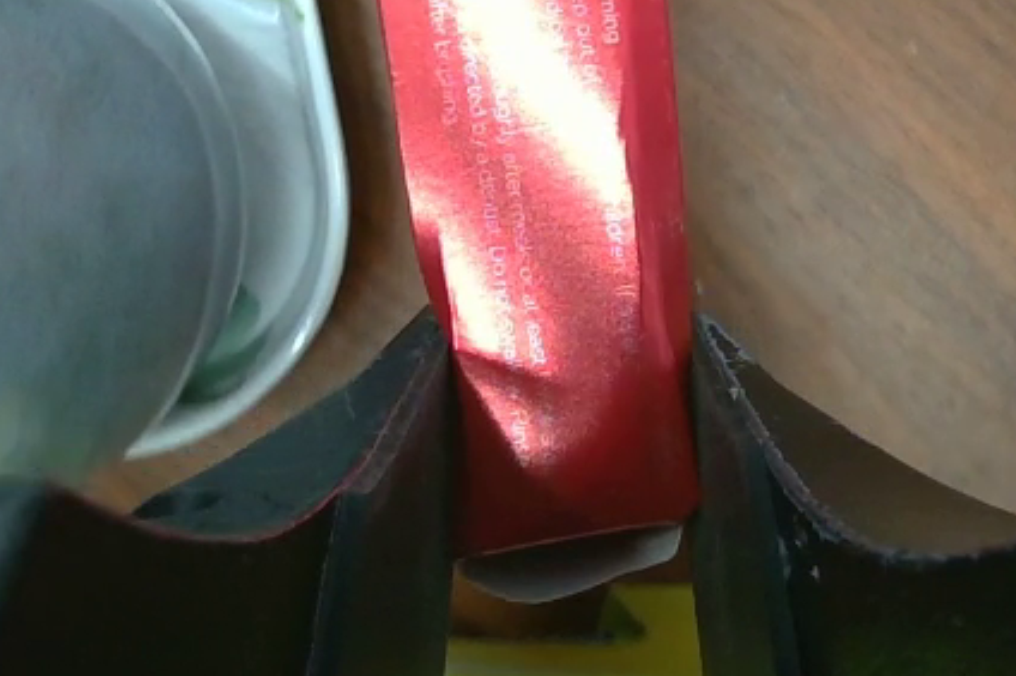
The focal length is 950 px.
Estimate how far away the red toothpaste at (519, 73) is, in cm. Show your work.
True size ≈ 3.6 cm
Opposite edges: (394, 93), (668, 50)
Size in pixels = √((668 - 394)² + (93 - 50)²) = 277 px
Depth = focal length × true size / size in pixels = 950 × 3.6 / 277 = 12.3 cm
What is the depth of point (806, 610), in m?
0.065
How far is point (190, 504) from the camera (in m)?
0.073
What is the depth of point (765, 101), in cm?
17.2
